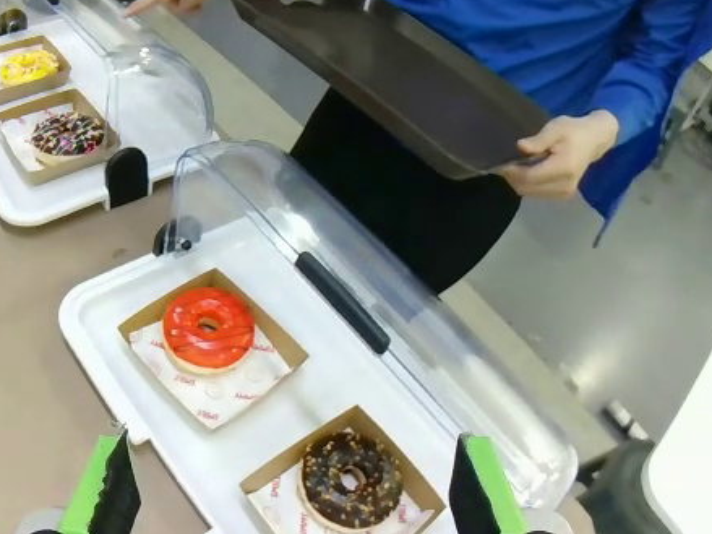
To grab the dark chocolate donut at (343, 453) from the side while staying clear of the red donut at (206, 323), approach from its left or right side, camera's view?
right

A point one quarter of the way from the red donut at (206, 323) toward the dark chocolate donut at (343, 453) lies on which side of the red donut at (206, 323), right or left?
right

